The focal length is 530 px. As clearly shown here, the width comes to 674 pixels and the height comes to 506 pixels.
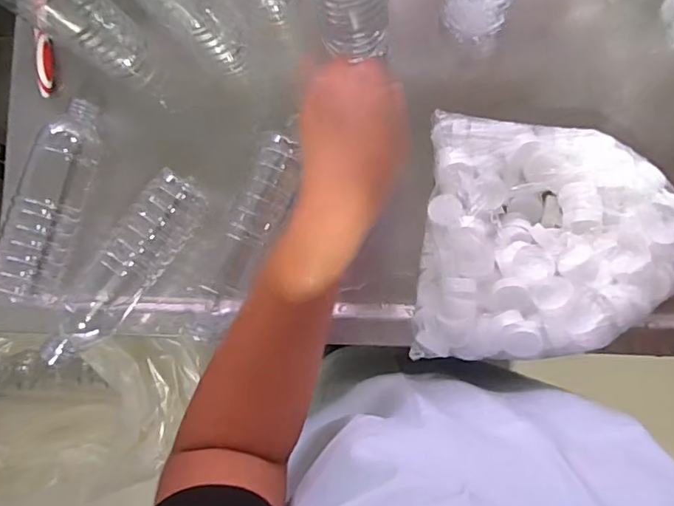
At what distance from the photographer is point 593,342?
0.422 meters

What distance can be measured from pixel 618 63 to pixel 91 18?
561mm

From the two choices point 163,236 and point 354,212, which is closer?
point 354,212

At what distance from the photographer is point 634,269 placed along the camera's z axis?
1.316ft

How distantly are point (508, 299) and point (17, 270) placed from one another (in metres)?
0.453

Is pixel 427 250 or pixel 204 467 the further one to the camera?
pixel 427 250

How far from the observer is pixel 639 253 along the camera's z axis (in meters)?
0.402

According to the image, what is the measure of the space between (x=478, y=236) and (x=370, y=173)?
15.0 centimetres

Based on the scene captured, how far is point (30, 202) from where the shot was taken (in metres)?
0.493

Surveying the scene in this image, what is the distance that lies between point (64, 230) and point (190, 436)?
0.291 metres

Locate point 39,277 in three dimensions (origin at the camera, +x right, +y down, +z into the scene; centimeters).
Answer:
(-29.4, 2.3, 52.0)

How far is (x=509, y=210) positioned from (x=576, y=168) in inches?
2.63

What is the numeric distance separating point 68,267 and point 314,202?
333 mm

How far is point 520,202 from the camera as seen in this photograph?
0.476 m

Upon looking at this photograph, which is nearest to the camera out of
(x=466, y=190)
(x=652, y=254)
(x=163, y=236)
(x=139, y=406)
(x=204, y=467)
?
(x=204, y=467)

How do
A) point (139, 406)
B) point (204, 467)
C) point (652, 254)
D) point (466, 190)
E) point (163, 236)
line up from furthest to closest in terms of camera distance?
1. point (139, 406)
2. point (163, 236)
3. point (466, 190)
4. point (652, 254)
5. point (204, 467)

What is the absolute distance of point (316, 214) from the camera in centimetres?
34.4

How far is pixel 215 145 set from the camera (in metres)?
0.600

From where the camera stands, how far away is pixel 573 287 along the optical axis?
418mm

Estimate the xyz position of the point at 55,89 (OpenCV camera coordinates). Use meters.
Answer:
(-0.296, -0.173, 0.548)

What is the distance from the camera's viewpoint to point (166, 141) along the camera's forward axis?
0.574m

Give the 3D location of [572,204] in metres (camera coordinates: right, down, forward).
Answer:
(0.195, -0.040, 0.437)

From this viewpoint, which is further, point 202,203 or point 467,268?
point 202,203
